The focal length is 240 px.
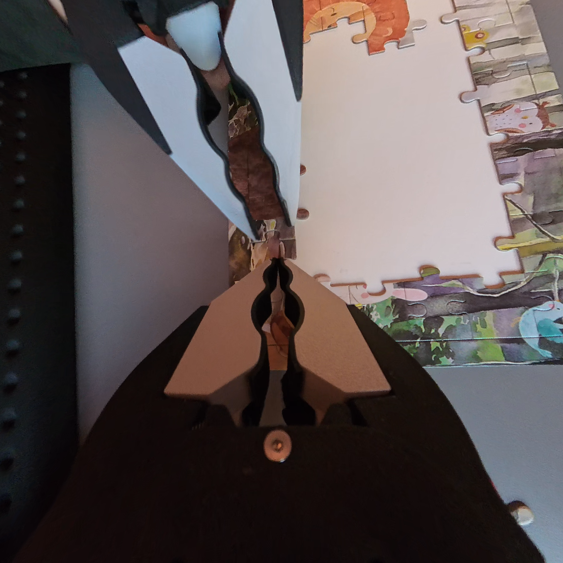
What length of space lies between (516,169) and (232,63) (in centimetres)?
17.0

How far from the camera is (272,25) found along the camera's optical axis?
101 mm

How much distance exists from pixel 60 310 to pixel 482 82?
0.33 meters

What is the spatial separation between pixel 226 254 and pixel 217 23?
0.391 feet

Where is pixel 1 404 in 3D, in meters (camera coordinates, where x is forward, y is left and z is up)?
(0.150, 0.178, -0.078)

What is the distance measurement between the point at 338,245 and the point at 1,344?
0.23 m

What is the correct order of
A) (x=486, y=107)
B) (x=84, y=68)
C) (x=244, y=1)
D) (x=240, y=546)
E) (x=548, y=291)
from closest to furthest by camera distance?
(x=240, y=546) < (x=244, y=1) < (x=548, y=291) < (x=486, y=107) < (x=84, y=68)

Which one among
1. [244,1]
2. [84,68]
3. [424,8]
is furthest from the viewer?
[84,68]

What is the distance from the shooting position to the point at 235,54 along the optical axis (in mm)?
104

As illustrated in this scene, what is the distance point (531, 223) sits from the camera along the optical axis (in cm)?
13.6

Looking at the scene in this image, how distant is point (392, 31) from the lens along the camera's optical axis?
176mm

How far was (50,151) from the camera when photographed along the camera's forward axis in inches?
7.81

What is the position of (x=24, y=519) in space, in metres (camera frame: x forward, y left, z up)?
(0.136, 0.148, -0.137)

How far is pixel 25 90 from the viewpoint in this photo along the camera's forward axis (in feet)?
0.68

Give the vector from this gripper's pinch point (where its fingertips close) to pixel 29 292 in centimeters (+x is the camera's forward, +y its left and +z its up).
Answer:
(1.3, 17.6, -2.1)

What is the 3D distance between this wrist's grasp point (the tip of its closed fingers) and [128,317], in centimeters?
11.7

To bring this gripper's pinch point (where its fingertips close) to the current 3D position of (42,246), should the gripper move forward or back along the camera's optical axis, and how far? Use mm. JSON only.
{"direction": "forward", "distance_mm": 24}

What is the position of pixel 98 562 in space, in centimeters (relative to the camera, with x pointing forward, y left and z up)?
(3.7, 2.9, -4.4)

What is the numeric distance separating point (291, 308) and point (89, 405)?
165mm

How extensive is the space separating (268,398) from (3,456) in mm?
165

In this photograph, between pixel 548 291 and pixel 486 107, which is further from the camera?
pixel 486 107

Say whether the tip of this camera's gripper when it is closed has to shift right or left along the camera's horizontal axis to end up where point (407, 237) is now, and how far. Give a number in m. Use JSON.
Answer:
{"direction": "right", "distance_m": 0.080}

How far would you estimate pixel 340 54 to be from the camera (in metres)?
0.18

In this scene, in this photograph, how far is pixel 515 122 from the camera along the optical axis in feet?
0.48

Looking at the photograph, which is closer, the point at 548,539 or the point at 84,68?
the point at 548,539

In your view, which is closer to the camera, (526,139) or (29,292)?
(526,139)

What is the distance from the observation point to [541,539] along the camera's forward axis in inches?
4.32
